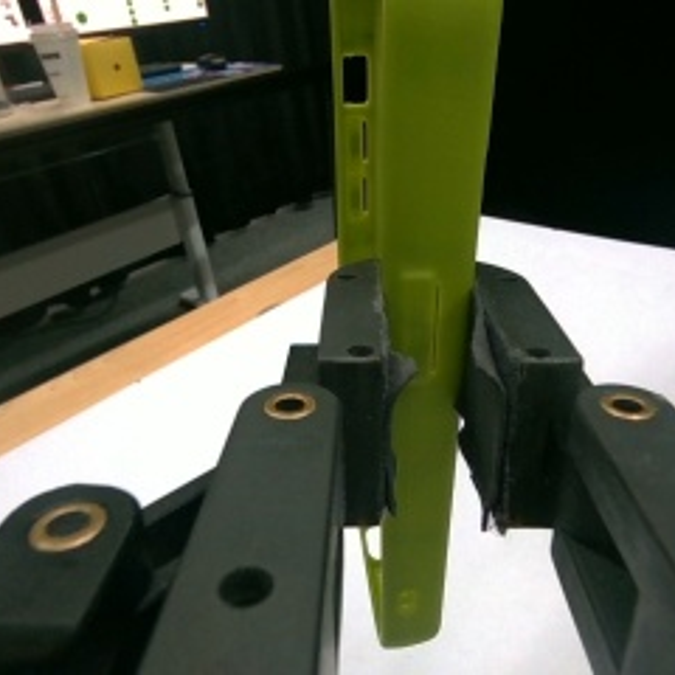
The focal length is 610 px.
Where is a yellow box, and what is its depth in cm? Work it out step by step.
Position in the image: (108, 52)
Endpoints: (85, 72), (137, 59)
Size in pixels = √((137 − 85)² + (72 − 59)²) = 54 px
Actual size ≈ 10.5 cm
Depth = focal length × actual size / size in pixels = 610 × 10.5 / 54 = 118.6 cm
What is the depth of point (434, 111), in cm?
8.1
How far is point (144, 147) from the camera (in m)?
1.844
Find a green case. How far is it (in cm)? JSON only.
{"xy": [414, 49], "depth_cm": 7.9}
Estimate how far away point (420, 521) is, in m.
0.130
